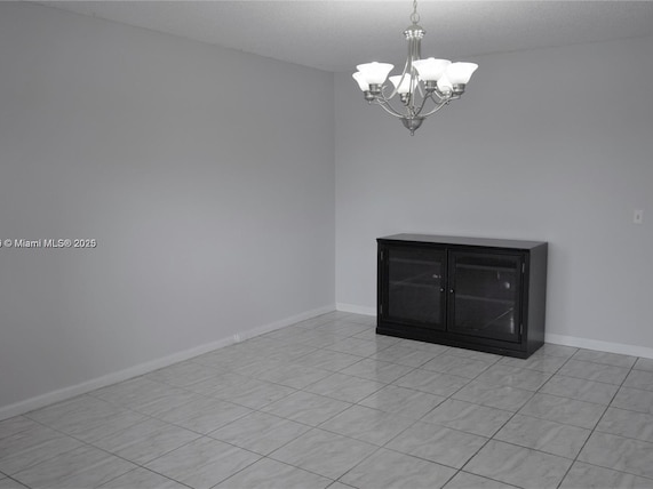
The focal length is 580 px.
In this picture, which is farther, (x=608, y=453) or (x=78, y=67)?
(x=78, y=67)

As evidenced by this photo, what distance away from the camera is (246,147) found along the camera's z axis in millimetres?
4672

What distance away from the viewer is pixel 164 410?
3383 millimetres

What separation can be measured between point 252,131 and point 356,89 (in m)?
1.26

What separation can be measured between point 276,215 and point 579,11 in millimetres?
2739

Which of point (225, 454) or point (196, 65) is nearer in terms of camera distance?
point (225, 454)

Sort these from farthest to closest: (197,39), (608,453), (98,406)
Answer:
(197,39) > (98,406) > (608,453)

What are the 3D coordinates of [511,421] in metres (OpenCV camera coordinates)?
(1.02, 0.98, 3.23)

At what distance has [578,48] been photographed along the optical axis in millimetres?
4360

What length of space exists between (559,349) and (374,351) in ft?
4.73

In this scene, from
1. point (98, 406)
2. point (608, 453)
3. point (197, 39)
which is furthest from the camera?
point (197, 39)

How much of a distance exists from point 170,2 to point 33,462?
252 centimetres

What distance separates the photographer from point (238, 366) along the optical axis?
4.16 m

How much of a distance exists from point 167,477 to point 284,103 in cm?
333

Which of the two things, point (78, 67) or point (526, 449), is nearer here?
point (526, 449)

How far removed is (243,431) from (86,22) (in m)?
2.59

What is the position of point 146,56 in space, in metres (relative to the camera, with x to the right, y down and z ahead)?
(-1.20, -1.26, 3.86)

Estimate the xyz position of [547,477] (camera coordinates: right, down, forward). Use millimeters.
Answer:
(991, 1046, 2627)

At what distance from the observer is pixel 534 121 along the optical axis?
4590mm

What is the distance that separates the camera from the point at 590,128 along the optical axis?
4378 mm

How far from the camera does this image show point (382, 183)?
5.40 metres

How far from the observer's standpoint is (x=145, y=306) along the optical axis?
4.00 metres

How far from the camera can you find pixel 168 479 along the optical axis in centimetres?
262
